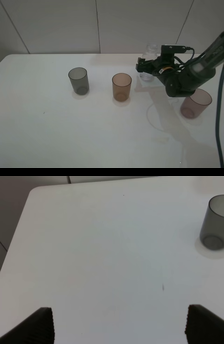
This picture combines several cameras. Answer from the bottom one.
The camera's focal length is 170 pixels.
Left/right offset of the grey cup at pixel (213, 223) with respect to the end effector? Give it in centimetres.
right: 21.9 cm
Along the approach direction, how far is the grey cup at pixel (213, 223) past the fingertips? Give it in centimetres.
27.4 cm
